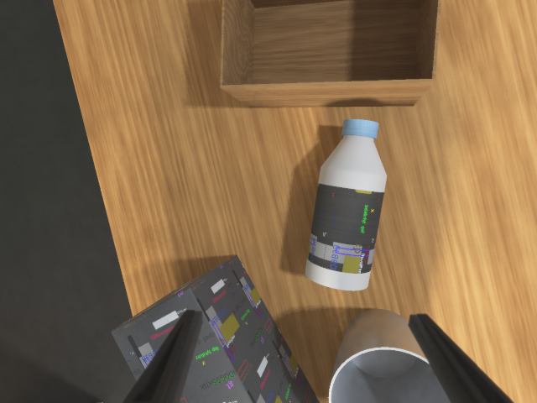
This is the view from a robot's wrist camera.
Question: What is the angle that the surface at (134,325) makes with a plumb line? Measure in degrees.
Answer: About 89°.

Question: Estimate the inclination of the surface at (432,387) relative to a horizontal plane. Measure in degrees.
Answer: About 83°.

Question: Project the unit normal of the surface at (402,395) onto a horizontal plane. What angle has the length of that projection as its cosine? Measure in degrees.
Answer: About 8°.

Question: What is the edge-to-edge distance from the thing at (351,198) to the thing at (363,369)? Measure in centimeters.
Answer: About 2.9 centimeters.

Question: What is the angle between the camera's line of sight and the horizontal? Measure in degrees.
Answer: About 75°.

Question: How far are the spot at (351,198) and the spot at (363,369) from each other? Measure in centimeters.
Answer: About 18.2 centimeters.

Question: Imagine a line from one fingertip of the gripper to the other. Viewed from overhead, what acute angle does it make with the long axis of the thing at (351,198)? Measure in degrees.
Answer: About 83°.

